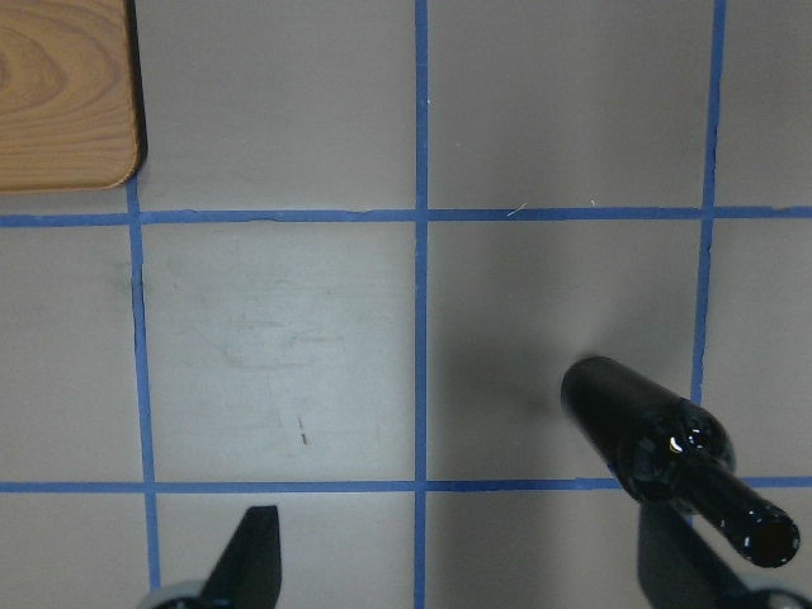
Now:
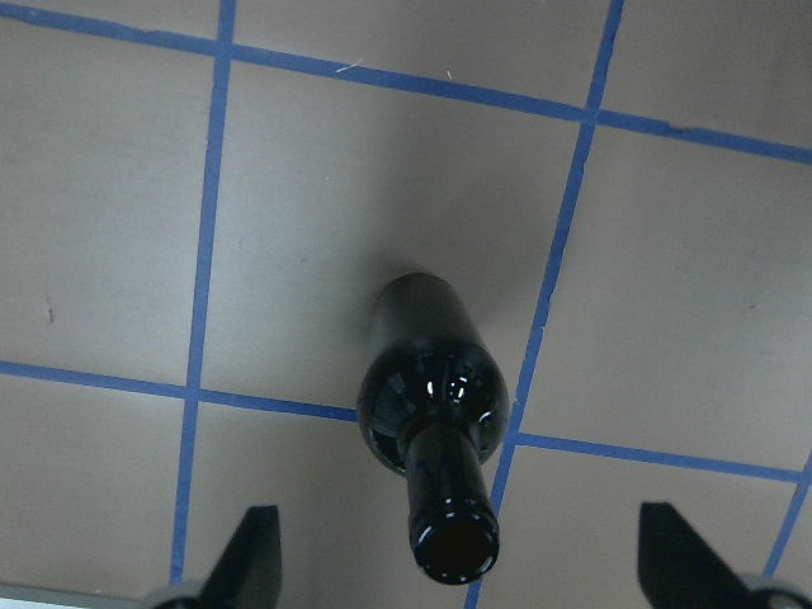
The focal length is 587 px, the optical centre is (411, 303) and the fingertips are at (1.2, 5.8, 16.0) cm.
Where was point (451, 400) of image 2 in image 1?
[695, 447]
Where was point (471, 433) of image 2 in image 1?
[723, 465]
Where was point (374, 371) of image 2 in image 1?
[624, 439]
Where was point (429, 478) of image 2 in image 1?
[726, 500]
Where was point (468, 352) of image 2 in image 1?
[688, 409]
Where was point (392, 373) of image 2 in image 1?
[640, 438]
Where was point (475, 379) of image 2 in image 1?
[705, 429]
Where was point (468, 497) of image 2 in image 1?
[762, 505]
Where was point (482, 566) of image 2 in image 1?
[793, 547]
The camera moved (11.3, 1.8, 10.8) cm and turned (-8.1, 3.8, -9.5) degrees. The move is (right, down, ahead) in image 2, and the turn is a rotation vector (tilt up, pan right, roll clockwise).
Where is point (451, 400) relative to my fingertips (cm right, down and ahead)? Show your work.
Match in image 1: (695, 447)
Lens distortion: small
Without the rotation = (695, 447) rotated by (8.1, -3.8, 9.5) degrees = (622, 398)
Parallax in x = 622 - 451 = 171 px
Pixels from centre = 622 - 411 = 211 px
Depth = (focal length * move right - pixels from centre * move ahead) / parallax = (587 * 11.3 - 211 * 10.8) / 171 = (6633.1 - 2278.8) / 171 = 4354.3 / 171 = 25.5 cm
Right of the camera = (x - centre x) * depth / focal length = (451 - 411) * 25.5 / 587 = 1.7 cm
Down from the camera = (y - centre y) * depth / focal length = (400 - 303) * 25.5 / 587 = 4.2 cm
Offset = (right, down, depth) - fingertips = (1.7, 4.2, 25.5) - (1.2, 5.8, 16.0) = (0.5, -1.6, 9.5) cm
Would the fingertips close on that exact spot? no
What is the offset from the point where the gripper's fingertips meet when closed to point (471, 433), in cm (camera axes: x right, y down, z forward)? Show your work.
Match in image 1: (723, 465)
Lens distortion: small
Without the rotation = (723, 465) rotated by (8.1, -3.8, 9.5) degrees = (644, 418)
Parallax in x = 644 - 471 = 173 px
Pixels from centre = 644 - 411 = 233 px
Depth = (focal length * move right - pixels from centre * move ahead) / parallax = (587 * 11.3 - 233 * 10.8) / 173 = (6633.1 - 2516.4) / 173 = 4116.7 / 173 = 23.8 cm
Right of the camera = (x - centre x) * depth / focal length = (471 - 411) * 23.8 / 587 = 2.4 cm
Down from the camera = (y - centre y) * depth / focal length = (433 - 303) * 23.8 / 587 = 5.3 cm
Offset = (right, down, depth) - fingertips = (2.4, 5.3, 23.8) - (1.2, 5.8, 16.0) = (1.2, -0.5, 7.8) cm
Would the fingertips close on that exact spot? no
